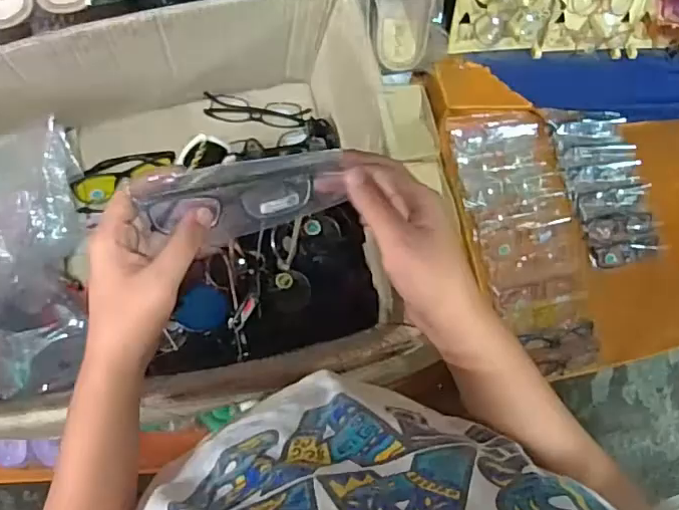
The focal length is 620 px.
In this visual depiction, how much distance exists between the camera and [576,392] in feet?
5.106

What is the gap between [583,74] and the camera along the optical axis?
0.972 metres

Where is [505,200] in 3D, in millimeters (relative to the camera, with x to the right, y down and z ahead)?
(250, -81, 906)

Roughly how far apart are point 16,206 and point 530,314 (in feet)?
2.222

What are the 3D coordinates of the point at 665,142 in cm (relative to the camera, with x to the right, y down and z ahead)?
(56.0, -18.7, 93.8)

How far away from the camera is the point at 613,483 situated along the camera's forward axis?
418 mm

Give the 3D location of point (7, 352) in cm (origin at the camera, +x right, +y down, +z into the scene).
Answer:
(-34.4, 10.4, 57.2)

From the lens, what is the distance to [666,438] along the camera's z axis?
1.570m

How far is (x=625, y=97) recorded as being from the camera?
1.038 metres

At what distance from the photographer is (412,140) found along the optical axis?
2.706ft

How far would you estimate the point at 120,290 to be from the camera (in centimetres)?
41.7

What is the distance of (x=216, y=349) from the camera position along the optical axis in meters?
0.661

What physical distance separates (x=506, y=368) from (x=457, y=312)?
5.4cm

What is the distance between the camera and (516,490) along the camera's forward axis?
0.263m
